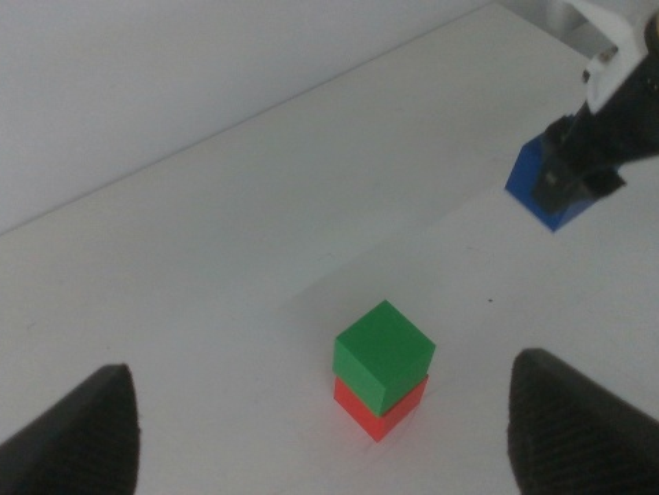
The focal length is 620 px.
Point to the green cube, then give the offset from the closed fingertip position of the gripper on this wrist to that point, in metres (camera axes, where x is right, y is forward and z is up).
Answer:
(382, 349), offset (0.033, 0.285, -0.037)

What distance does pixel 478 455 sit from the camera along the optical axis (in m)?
0.481

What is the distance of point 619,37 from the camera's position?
34.5 centimetres

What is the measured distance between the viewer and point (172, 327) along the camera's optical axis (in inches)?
22.15

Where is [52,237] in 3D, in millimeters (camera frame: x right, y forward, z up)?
(-284, 633, 11)

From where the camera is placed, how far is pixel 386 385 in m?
0.394

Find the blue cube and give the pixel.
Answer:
(523, 178)

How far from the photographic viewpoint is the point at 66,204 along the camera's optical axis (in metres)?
0.655

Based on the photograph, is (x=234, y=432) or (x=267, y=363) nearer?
(x=234, y=432)

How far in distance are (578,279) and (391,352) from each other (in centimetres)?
26.7

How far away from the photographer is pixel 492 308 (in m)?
0.568

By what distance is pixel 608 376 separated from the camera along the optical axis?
522mm

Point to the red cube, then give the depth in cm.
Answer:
[380,426], 45.7 cm

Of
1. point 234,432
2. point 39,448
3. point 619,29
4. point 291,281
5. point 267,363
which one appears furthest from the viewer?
point 291,281

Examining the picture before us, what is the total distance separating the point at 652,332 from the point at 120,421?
1.788 ft

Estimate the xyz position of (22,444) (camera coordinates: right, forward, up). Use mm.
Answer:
(-43, 86, -27)

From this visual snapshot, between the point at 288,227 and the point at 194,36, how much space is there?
206mm

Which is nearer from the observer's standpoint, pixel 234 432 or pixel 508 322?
pixel 234 432

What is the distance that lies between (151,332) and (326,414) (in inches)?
6.99

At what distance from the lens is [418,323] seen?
0.559 m
